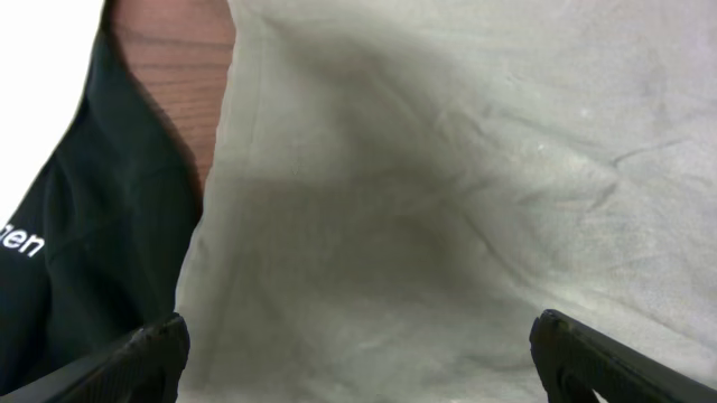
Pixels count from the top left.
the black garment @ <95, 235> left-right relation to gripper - left
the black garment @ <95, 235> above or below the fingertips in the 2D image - above
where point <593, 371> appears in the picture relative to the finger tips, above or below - below
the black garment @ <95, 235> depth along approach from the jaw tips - 7.7 cm
